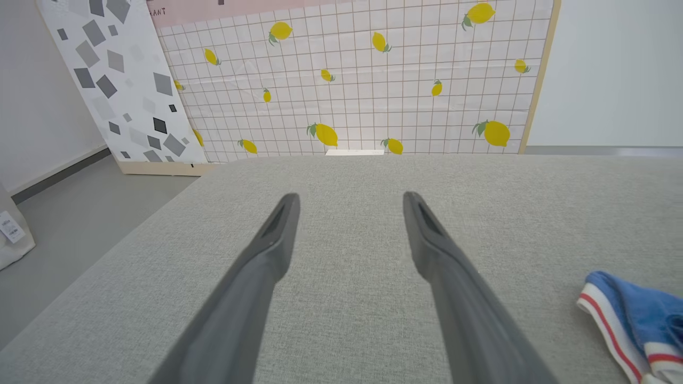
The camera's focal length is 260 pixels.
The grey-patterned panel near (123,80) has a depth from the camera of 1060 mm.
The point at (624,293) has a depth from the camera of 170 mm.
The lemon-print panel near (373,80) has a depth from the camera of 864 mm.
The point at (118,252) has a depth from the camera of 316 mm.
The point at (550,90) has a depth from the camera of 912 mm.
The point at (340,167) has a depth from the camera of 430 mm.
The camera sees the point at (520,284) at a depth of 210 mm.
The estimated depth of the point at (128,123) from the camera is 1193 mm.
